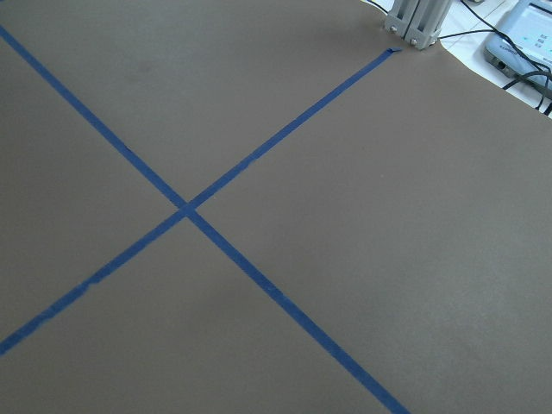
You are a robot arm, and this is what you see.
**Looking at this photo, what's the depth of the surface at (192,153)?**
The camera is 0.406 meters from the surface at (192,153).

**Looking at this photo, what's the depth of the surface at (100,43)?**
The camera is 0.477 meters from the surface at (100,43).

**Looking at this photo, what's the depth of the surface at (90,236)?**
The camera is 0.349 meters from the surface at (90,236).

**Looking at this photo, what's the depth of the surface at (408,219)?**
The camera is 0.390 meters from the surface at (408,219).

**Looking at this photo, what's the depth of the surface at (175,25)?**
The camera is 0.508 meters from the surface at (175,25).

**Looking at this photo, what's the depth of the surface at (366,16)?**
The camera is 0.553 meters from the surface at (366,16).

